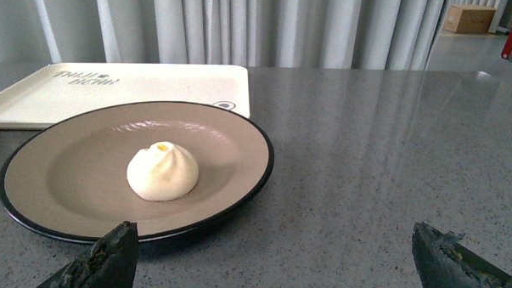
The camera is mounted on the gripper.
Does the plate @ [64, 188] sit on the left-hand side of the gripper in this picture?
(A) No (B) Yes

(B) Yes

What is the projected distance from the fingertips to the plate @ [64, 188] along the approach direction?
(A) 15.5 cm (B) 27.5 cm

(A) 15.5 cm

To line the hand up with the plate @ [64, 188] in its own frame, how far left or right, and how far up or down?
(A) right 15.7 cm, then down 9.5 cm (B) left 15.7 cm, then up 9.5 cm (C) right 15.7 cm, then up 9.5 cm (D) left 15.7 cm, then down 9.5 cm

(D) left 15.7 cm, then down 9.5 cm

